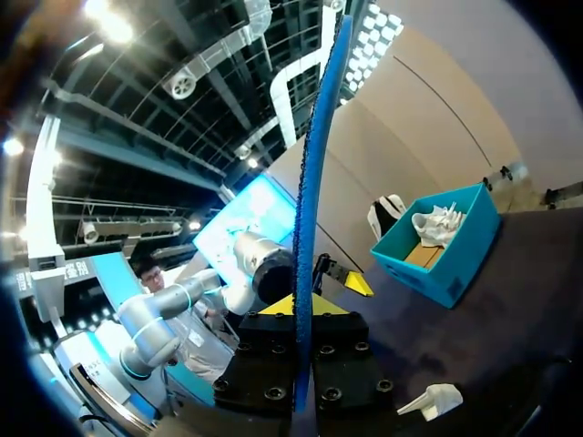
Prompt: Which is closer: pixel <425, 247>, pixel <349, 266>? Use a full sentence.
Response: Between pixel <425, 247> and pixel <349, 266>, the lens is nearest to pixel <425, 247>.

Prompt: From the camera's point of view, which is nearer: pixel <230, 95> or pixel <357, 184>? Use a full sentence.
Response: Looking at pixel <230, 95> and pixel <357, 184>, the camera sits closer to pixel <357, 184>.

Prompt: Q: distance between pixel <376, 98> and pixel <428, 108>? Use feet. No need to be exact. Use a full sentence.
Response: Between pixel <376, 98> and pixel <428, 108>, the distance is 2ft.

